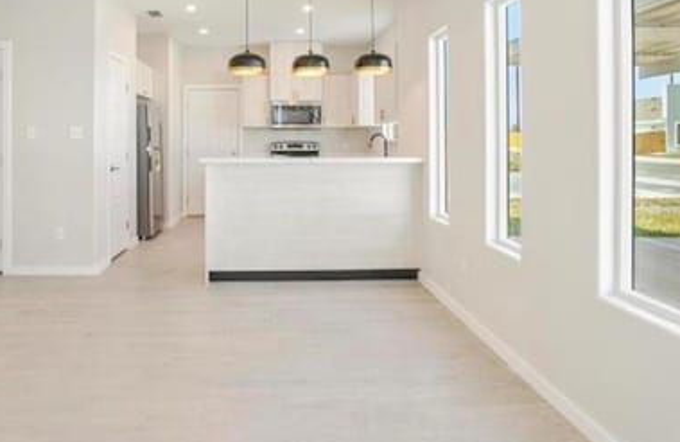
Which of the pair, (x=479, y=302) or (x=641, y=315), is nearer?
(x=641, y=315)

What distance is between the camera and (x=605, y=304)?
2407mm

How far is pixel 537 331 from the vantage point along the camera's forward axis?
2.97 metres

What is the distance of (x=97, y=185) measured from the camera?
5.16m

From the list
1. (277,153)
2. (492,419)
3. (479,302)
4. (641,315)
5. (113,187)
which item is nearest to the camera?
(641,315)

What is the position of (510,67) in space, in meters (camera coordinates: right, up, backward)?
(0.99, 0.91, -3.46)

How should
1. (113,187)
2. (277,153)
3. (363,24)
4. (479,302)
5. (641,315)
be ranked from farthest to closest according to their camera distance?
(277,153) → (363,24) → (113,187) → (479,302) → (641,315)

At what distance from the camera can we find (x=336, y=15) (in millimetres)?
6820

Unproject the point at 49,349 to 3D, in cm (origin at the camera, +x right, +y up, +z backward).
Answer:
(-168, -74, -326)

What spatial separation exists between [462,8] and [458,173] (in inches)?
44.1

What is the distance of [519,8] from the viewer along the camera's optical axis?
10.4 ft

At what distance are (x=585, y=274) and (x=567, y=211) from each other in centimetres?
29

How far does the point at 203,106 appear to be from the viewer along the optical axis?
8.83 m

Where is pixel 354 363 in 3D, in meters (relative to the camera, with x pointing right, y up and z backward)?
(0.06, -0.75, -3.19)

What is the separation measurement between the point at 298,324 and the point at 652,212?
87.3 inches

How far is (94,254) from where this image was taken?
16.8 feet

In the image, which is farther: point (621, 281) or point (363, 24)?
point (363, 24)

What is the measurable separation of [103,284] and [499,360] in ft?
10.5

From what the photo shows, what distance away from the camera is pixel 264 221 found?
498 centimetres

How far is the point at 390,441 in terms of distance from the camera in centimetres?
242

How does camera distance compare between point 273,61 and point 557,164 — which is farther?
point 273,61

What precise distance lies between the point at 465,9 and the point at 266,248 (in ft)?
8.19

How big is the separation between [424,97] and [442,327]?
205cm
